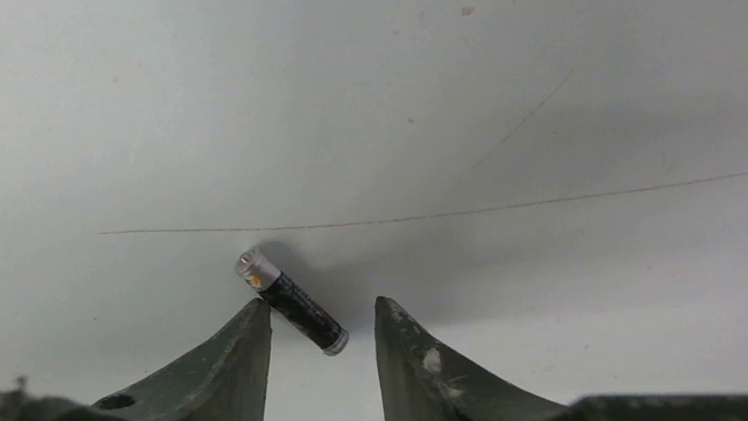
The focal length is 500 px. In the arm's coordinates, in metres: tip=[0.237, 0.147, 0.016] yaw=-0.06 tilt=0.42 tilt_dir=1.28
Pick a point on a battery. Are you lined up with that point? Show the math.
Battery: at (292, 300)
Going straight down, the gripper lands at: (321, 306)
Gap right in the picture: about -0.009 m
Gap up in the picture: about 0.004 m
Picture right, in the arm's axes = (cos(yaw), sin(yaw)) = (cos(-0.06), sin(-0.06)) = (0.998, -0.060)
Picture up, in the arm's axes = (-sin(yaw), cos(yaw)) = (0.060, 0.998)
Move = gap right * picture right + gap up * picture up = -0.009 * (0.998, -0.060) + 0.004 * (0.060, 0.998) = (-0.009, 0.005) m
New position = tip + move = (0.237, 0.147) + (-0.009, 0.005) = (0.228, 0.152) m
Length of the move = sqrt((-0.009)^2 + 0.005^2) = 0.010 m
Lined up (within 0.02 m)? 0.010 < 0.02, so yes
